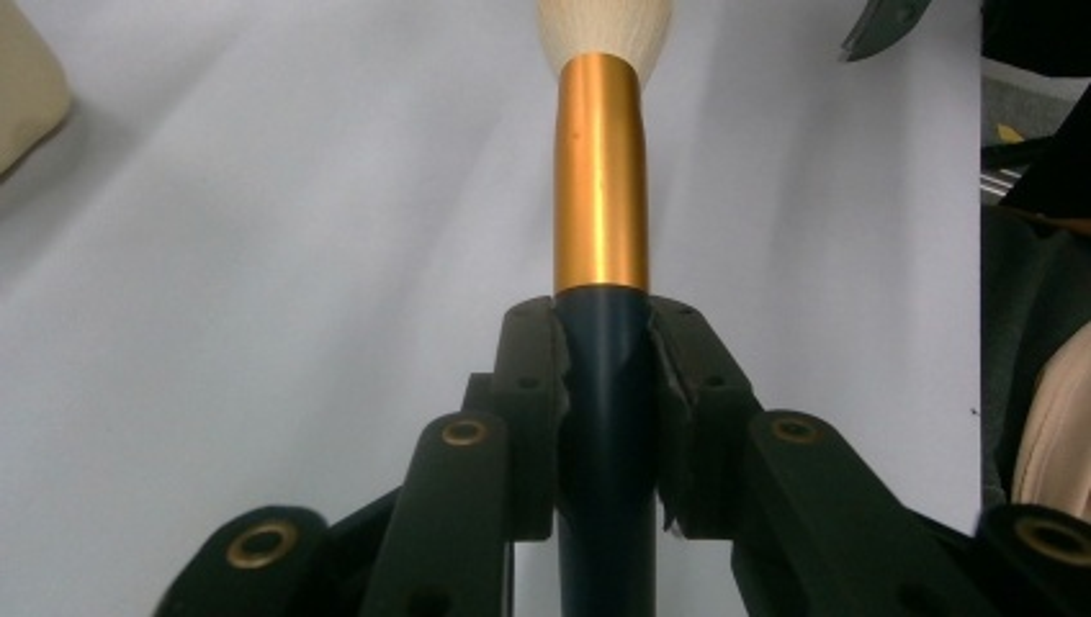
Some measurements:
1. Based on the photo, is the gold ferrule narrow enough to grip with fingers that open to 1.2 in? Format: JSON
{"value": true}
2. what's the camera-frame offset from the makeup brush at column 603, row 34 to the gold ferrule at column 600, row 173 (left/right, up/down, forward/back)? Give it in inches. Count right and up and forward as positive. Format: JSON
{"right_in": 0.0, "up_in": -0.9, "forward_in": -0.2}
